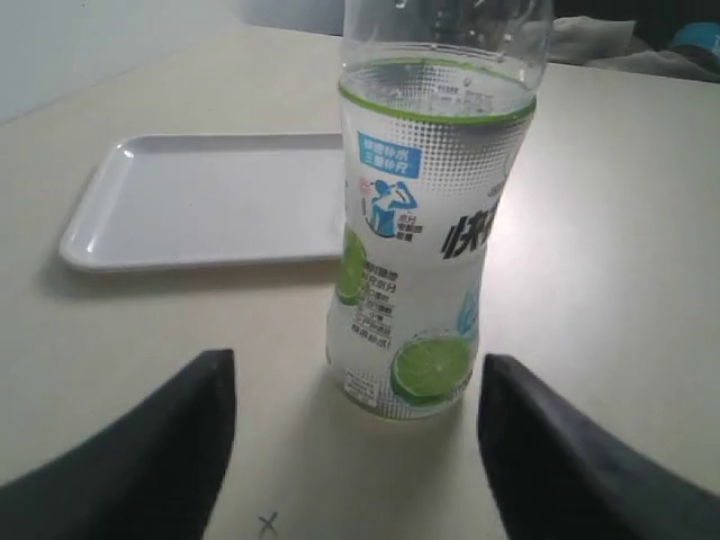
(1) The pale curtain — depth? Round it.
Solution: I can't tell, because I don't see any pale curtain.
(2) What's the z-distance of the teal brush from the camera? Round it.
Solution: I don't see the teal brush anywhere in the frame.
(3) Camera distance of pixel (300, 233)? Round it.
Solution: 14 inches
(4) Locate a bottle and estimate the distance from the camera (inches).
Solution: (428, 225), 7 inches
